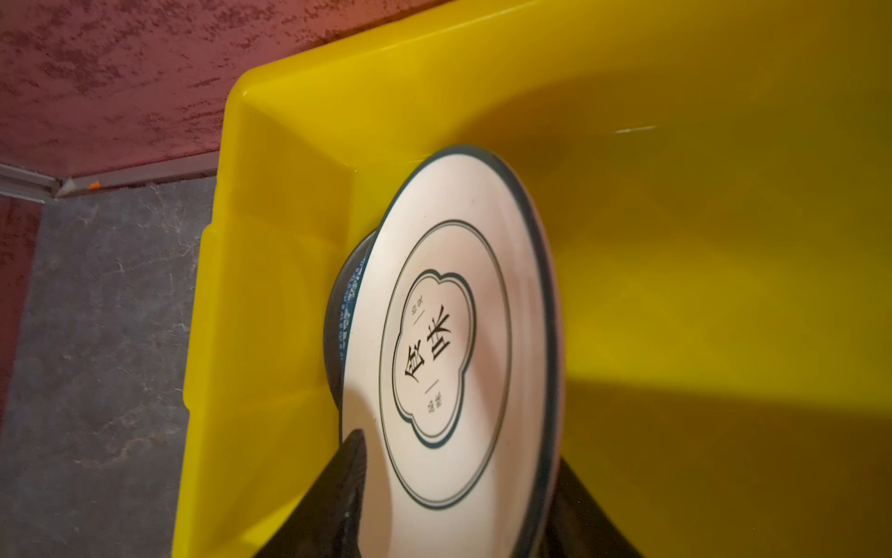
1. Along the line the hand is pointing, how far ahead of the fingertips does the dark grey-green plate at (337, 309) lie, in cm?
That'd be 11.6 centimeters.
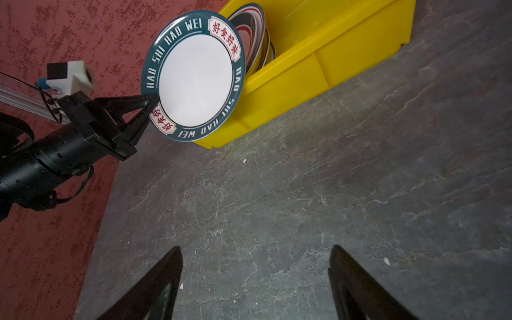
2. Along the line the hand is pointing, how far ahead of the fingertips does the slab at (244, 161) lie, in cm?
That'd be 22.8 centimeters.
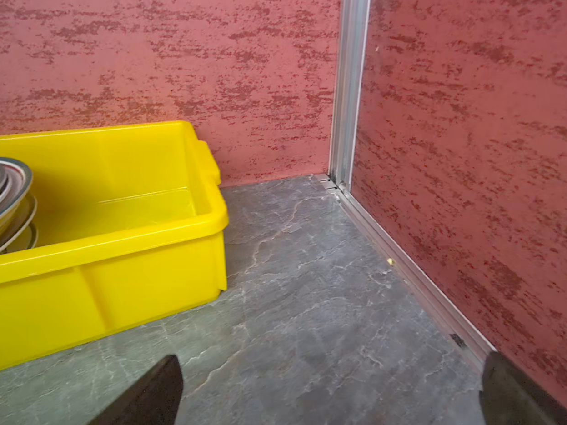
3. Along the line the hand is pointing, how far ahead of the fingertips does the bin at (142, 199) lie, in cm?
That'd be 31.0 centimeters.
